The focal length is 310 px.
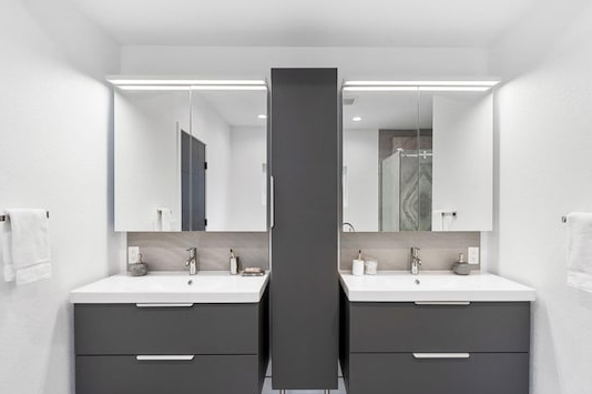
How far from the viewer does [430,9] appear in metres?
1.78

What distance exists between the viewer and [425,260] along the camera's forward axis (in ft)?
7.17

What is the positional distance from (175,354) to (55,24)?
1820 mm

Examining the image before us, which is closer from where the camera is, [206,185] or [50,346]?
[50,346]

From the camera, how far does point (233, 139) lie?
2107 mm

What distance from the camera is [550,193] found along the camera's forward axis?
1.58m

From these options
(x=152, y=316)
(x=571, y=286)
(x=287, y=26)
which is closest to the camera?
(x=571, y=286)

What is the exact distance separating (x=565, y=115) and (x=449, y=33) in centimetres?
89

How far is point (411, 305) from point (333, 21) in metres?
1.70

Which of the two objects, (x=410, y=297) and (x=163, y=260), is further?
(x=163, y=260)

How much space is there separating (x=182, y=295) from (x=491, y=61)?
2464 millimetres

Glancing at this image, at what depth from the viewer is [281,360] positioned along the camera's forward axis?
182 centimetres

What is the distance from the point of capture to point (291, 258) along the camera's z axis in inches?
73.3

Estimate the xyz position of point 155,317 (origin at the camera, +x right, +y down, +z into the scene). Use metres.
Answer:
(-0.74, 0.64, 1.67)

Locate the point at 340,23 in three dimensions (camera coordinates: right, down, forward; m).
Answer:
(0.27, -1.04, 1.94)

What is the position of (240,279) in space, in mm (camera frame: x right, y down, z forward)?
(-356, 530, 2013)

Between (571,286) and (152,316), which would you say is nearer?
(571,286)

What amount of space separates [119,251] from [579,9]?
2.92 metres

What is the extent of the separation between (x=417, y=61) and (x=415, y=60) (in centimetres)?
2

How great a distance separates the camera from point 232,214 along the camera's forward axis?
209 centimetres

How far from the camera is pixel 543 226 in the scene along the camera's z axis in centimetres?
162

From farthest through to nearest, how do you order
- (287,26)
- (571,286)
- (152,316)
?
(287,26) → (152,316) → (571,286)

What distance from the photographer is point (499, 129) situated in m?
2.04
